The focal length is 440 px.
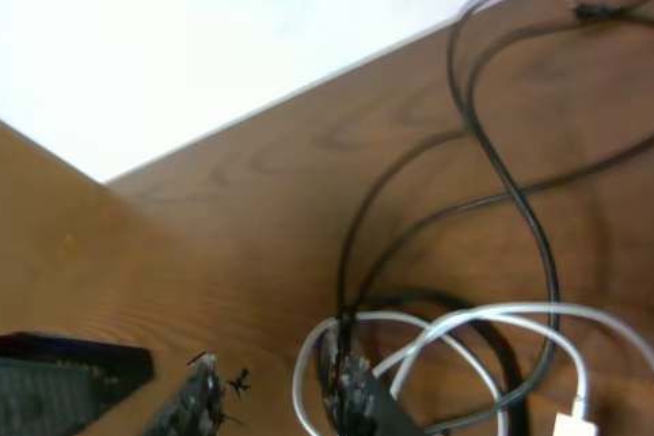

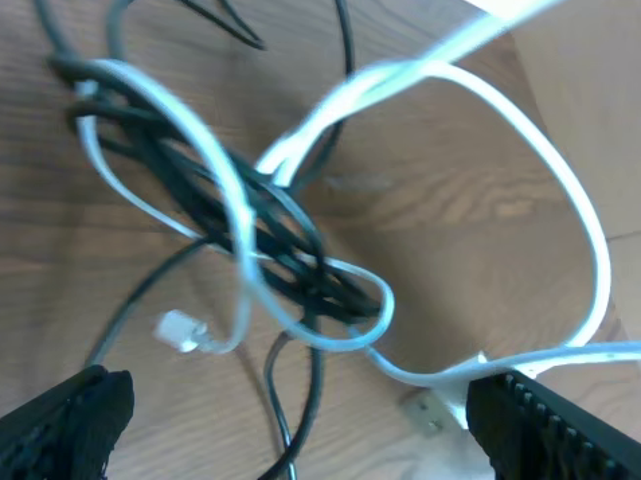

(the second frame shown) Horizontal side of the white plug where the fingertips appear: right
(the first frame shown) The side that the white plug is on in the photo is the right.
